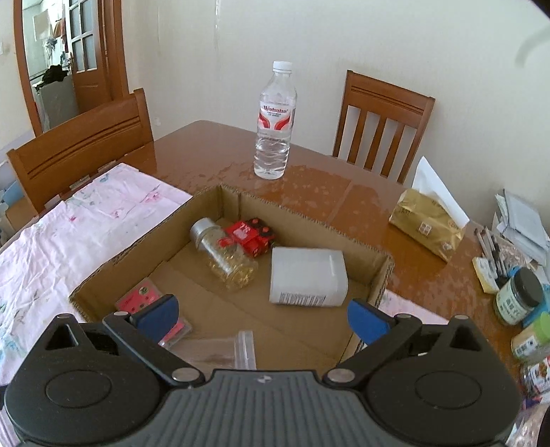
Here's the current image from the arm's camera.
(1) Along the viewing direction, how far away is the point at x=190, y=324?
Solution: 257 mm.
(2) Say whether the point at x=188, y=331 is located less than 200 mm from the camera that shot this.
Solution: No.
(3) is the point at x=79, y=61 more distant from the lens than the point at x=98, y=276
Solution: Yes.
